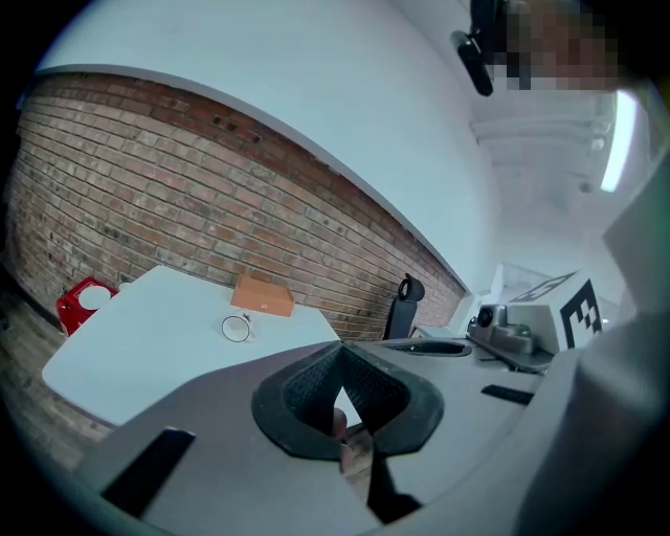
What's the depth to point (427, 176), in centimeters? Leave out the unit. 78.5
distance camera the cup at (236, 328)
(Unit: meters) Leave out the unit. 0.354
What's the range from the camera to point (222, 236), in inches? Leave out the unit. 21.1
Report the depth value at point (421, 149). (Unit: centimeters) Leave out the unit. 71.3
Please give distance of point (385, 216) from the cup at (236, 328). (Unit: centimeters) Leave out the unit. 89.1
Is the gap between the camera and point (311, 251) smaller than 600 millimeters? No
